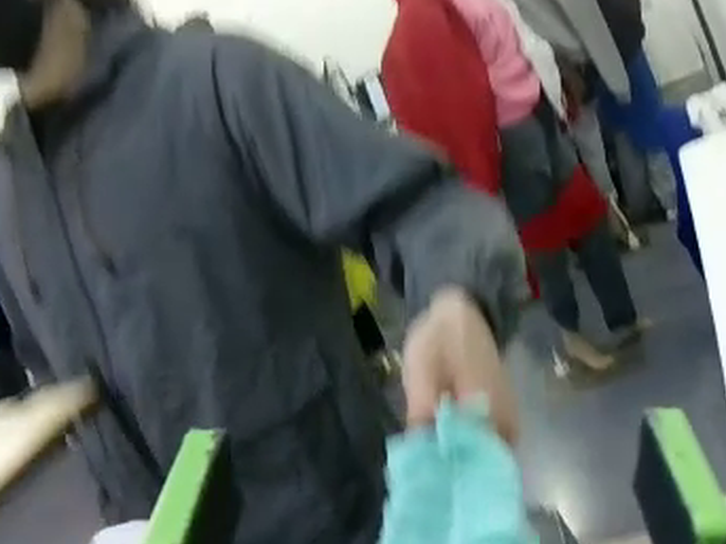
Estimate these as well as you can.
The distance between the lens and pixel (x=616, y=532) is 1.84 m.
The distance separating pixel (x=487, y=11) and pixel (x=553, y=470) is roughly 1.46 m.
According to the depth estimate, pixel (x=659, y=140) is 3.25 m from the camera.
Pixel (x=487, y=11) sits 2.31 m from the camera.
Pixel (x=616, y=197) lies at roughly 3.64 m from the camera.
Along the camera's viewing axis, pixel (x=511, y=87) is 2.31 m out.
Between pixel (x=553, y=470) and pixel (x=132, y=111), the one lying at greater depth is pixel (x=553, y=470).
